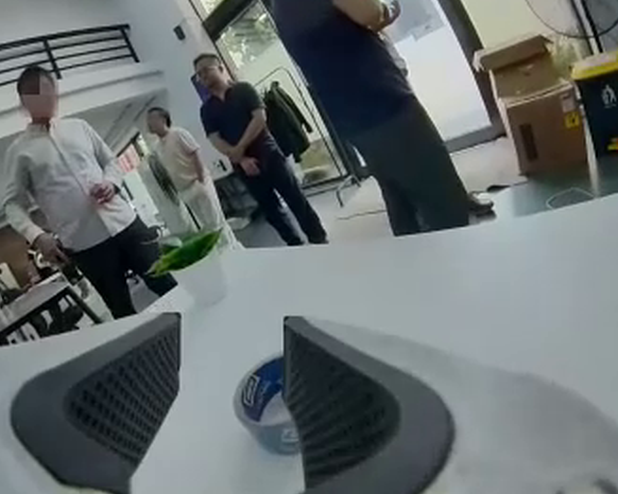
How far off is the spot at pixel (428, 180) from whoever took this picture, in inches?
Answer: 38.0
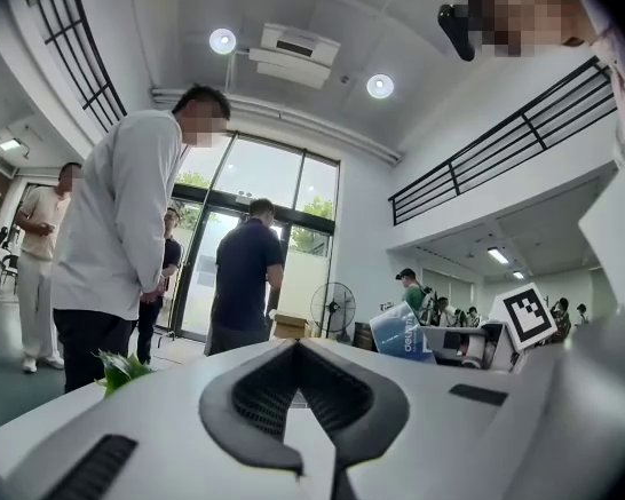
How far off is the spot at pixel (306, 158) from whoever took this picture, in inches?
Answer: 151.5
